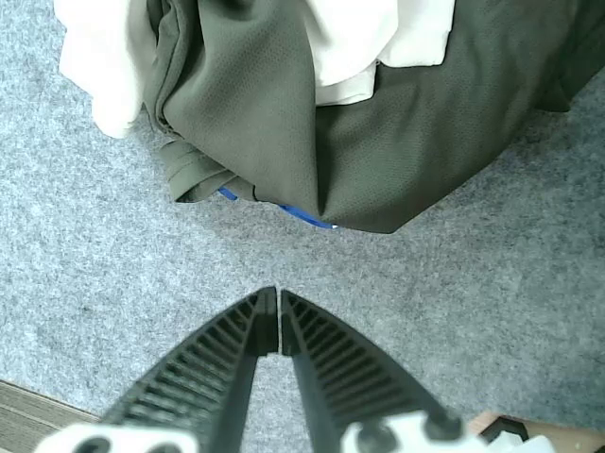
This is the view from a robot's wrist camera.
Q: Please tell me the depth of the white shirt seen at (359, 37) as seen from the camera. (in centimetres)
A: Estimated at 16.6 centimetres.
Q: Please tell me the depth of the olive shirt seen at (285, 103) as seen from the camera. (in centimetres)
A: Estimated at 16.9 centimetres.
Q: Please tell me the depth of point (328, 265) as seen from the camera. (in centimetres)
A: Estimated at 26.0 centimetres.
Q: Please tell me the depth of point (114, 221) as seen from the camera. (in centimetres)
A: Estimated at 29.2 centimetres.
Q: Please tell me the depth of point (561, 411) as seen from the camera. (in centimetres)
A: Estimated at 23.5 centimetres.
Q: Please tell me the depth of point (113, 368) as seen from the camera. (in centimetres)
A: Estimated at 30.4 centimetres.
